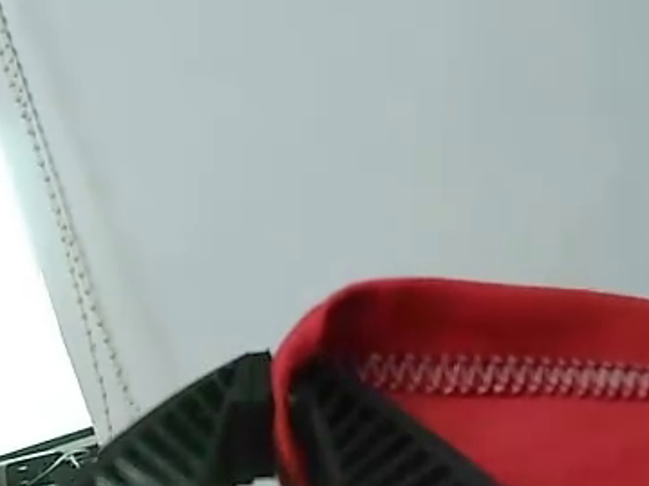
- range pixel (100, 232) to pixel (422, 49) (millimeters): 299
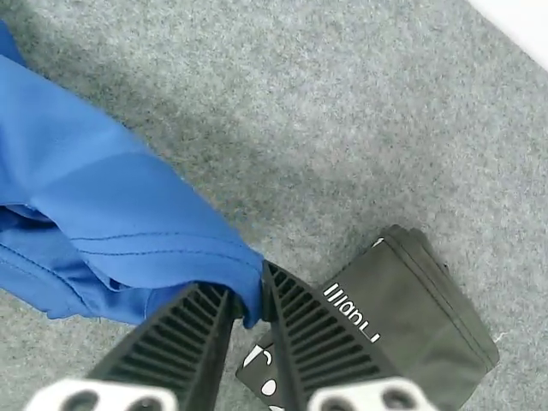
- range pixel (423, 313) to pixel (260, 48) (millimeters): 241
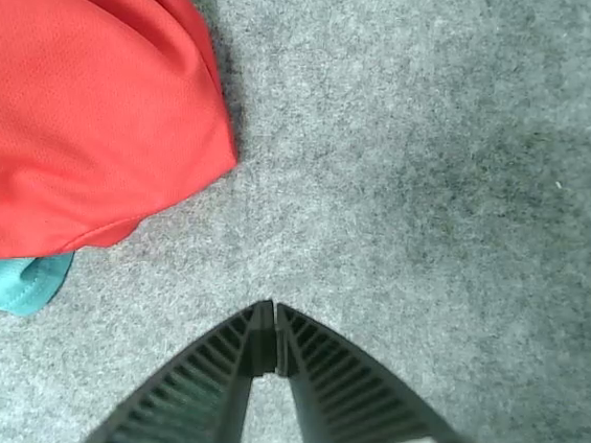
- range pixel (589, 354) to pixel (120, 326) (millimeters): 214
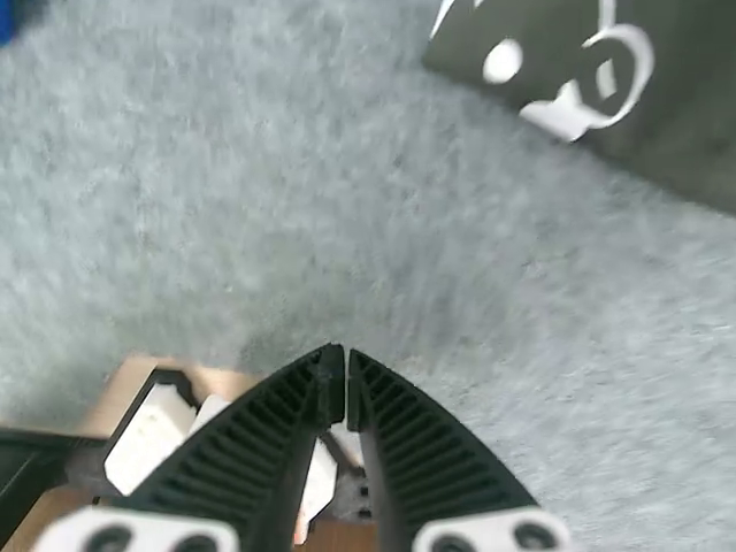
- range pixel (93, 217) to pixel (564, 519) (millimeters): 265
